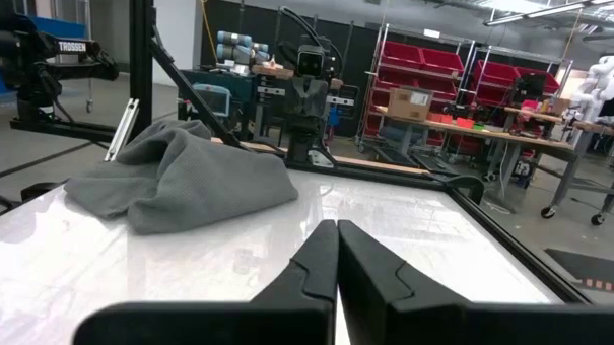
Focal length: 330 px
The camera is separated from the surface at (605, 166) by 4.4 meters.
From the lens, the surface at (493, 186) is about 4.1 meters away.
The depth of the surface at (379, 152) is 2.6 meters.
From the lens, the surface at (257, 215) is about 0.5 meters away.
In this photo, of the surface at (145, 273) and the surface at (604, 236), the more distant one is the surface at (604, 236).
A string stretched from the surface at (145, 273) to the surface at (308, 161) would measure 0.5 meters.
